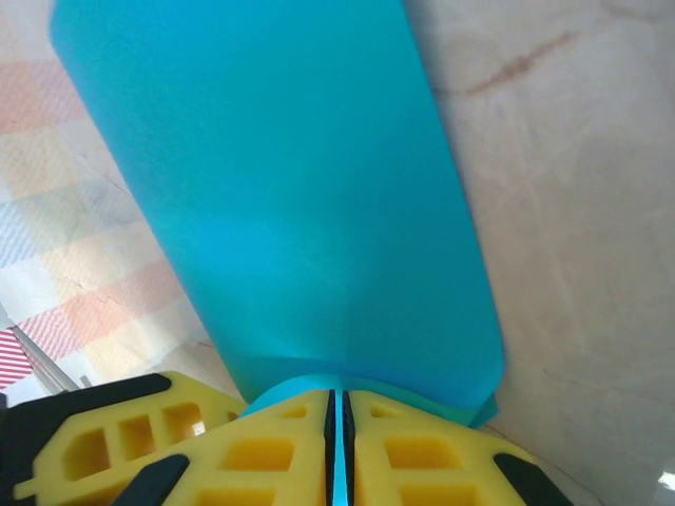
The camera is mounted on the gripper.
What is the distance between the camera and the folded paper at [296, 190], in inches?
About 3.1 in.
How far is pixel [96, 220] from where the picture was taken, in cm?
About 16.9 cm.
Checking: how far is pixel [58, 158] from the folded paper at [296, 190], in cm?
About 14.2 cm.
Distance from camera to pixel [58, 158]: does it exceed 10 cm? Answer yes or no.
Yes.
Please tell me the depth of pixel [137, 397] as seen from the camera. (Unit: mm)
About 114 mm.
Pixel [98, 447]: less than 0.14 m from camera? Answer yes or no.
Yes.
